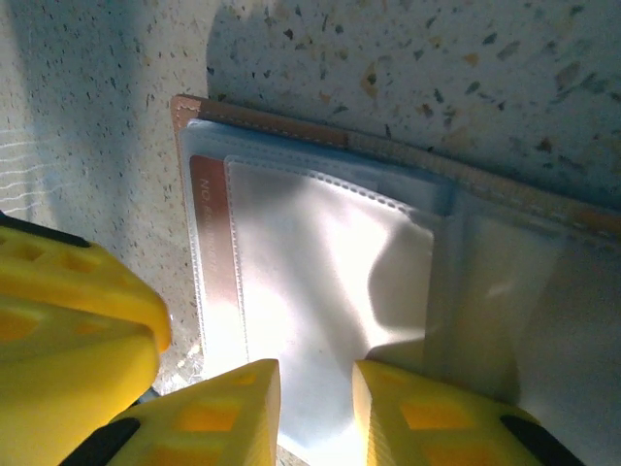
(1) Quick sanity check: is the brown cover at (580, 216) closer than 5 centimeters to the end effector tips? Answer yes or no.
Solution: No
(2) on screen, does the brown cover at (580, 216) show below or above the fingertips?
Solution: Above
